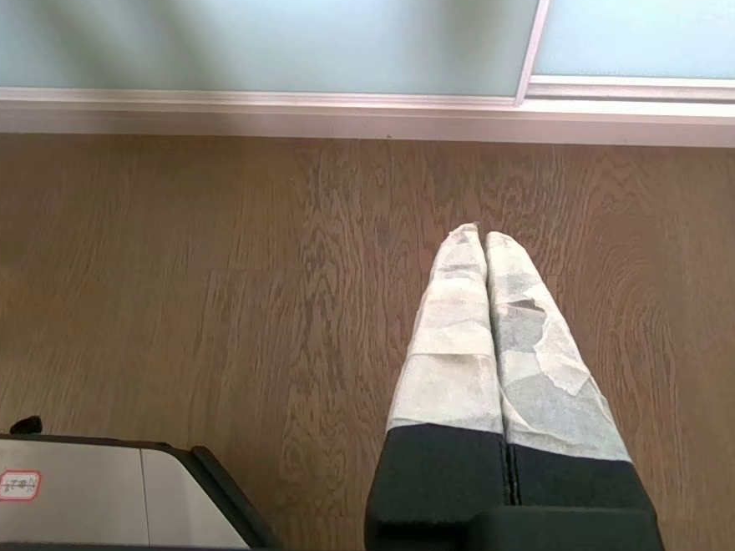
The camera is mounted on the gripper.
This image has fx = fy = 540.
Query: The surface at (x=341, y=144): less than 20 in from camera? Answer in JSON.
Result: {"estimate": false}
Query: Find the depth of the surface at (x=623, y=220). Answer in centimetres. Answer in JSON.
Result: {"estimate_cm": 76.4}
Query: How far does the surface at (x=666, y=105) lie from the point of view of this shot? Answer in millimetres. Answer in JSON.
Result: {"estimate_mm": 726}
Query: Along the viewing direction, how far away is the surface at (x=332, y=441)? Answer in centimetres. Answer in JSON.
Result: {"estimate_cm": 70.4}
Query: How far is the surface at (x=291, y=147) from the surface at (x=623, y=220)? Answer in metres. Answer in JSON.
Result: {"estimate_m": 0.520}
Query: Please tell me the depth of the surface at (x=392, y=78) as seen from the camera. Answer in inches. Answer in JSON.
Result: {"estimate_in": 29.1}
